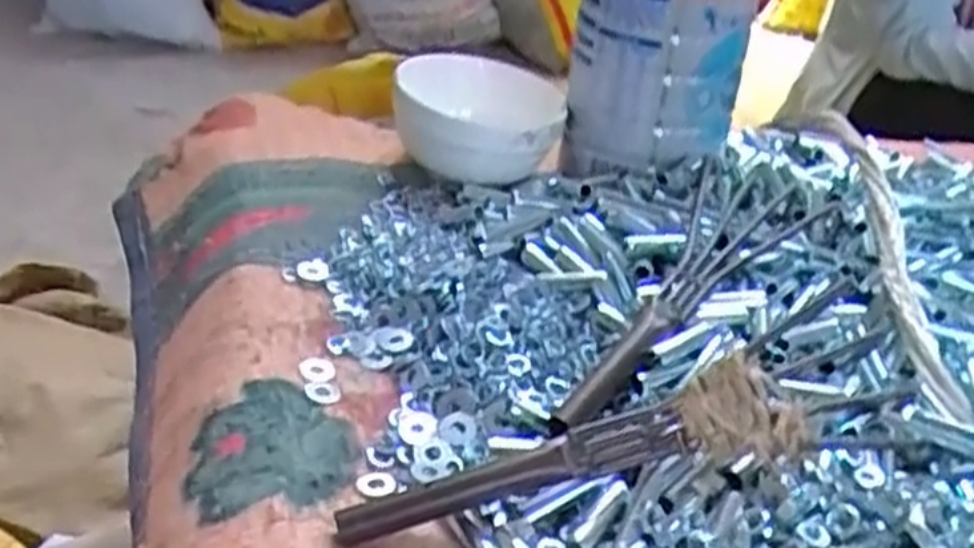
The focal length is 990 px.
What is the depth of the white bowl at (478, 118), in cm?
74.7
